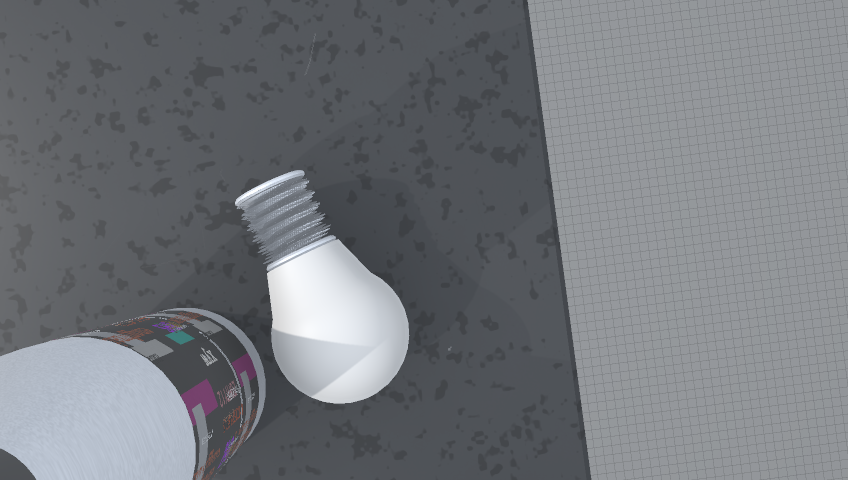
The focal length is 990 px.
how far away is the bulb located at (323, 299) from the camera in this shot
Give it in m.
0.310

How far is pixel (37, 436) from me, looking through this camera? Give it in m.
0.196

Tell me if pixel (217, 451) is beyond 0.17 metres from the camera. Reply YES or NO.
YES.

Compute the depth of pixel (252, 29) in camera coordinates. Give it in m.
0.351

Tell me the distance between the camera and pixel (516, 190). Give it in m.
0.351

How far away does pixel (178, 395) sit from the point where this was shot? Give it in m.
0.242

Does the camera see pixel (306, 287) at a greater distance than pixel (167, 352)? Reply YES or NO.
YES.

Report the point-to-point distance between pixel (516, 190) and the bulb located at (323, 299). Give it in m.
0.084

